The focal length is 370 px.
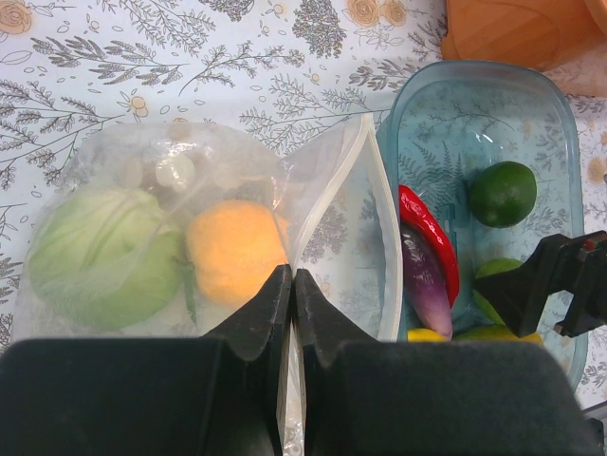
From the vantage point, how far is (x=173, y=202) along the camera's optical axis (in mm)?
296

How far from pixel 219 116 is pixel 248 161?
48 millimetres

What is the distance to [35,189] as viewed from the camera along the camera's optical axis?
28.2 cm

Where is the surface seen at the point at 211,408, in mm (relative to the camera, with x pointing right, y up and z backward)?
(-7, -14, -30)

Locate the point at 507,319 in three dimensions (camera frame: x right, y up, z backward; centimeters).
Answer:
(20.3, -8.4, -35.4)

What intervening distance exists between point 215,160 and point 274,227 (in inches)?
4.11

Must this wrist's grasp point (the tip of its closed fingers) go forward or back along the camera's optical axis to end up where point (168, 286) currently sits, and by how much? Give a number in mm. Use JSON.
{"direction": "forward", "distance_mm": 108}

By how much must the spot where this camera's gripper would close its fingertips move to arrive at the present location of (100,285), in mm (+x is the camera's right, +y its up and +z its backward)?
(-125, -17, -89)

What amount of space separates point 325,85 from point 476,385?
379mm

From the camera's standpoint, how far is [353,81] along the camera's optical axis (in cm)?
38.7

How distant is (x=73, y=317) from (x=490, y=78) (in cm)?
41.4

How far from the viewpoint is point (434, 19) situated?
0.428 meters

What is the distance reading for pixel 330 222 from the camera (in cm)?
37.7

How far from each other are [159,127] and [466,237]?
1.180ft

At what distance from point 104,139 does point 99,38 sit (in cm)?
8.2

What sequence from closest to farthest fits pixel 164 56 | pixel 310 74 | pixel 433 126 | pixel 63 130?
pixel 63 130 < pixel 164 56 < pixel 310 74 < pixel 433 126

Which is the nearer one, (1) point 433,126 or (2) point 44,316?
(2) point 44,316

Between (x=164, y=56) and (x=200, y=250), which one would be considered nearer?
(x=200, y=250)

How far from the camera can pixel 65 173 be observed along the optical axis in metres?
0.290

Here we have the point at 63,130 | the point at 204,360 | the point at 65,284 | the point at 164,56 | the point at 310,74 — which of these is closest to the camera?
the point at 204,360

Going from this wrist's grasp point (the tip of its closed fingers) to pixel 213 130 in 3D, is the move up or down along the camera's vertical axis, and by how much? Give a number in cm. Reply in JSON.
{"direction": "up", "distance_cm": 10.7}

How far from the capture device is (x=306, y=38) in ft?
1.205

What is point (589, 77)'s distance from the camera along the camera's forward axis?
415 millimetres

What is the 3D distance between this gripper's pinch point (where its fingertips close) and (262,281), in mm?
107

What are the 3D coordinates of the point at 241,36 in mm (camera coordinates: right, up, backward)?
(-51, 180, -342)

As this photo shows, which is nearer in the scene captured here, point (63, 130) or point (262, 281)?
point (262, 281)

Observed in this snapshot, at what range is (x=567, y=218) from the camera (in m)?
0.520
